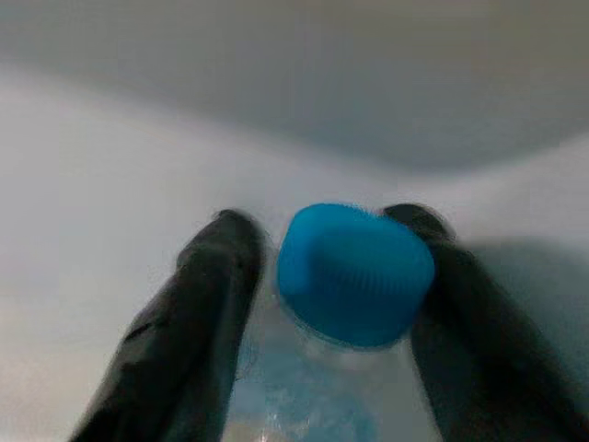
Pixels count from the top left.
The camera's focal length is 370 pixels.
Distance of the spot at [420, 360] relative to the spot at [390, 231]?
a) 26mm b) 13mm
a) 26mm
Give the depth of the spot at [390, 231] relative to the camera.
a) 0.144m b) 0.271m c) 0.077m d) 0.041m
c) 0.077m
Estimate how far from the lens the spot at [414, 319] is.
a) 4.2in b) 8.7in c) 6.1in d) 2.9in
d) 2.9in
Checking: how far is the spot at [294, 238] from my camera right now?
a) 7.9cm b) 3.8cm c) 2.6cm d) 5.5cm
a) 7.9cm
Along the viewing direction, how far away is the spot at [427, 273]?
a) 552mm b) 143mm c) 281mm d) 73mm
d) 73mm
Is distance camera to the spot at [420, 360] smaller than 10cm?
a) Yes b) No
a) Yes
